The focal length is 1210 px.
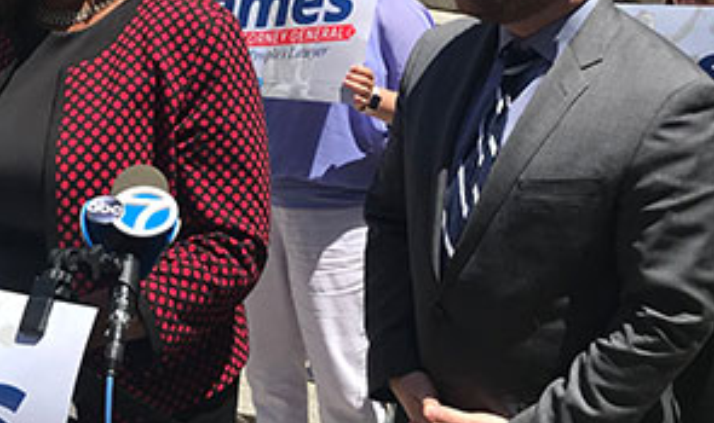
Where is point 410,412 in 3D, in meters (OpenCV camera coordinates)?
(0.10, 0.38, 2.29)

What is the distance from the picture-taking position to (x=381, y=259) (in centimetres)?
244

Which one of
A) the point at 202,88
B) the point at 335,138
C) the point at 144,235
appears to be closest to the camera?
the point at 144,235

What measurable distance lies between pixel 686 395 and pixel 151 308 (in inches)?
63.7

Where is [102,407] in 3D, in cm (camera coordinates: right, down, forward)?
(-44, 33, 209)

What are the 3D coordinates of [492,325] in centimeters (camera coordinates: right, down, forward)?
(24, 20, 213)

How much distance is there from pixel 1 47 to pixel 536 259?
41.8 inches

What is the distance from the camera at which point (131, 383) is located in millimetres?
2117

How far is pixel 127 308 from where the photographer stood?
184 cm

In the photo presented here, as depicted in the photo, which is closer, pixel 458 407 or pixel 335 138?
pixel 458 407

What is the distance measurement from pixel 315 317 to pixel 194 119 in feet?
5.82

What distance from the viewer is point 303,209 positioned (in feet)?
12.4

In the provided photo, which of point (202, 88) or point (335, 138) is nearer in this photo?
point (202, 88)

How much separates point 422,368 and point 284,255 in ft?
5.24

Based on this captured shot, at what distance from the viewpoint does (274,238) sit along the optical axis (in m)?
3.87

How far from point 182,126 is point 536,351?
2.41 feet

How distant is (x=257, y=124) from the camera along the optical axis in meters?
2.21

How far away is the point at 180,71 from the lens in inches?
82.7

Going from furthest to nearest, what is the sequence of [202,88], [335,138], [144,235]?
[335,138] > [202,88] > [144,235]

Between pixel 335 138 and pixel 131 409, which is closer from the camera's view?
pixel 131 409

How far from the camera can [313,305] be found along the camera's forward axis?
12.5ft

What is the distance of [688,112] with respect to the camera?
6.65ft

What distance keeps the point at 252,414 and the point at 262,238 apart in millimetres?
2602
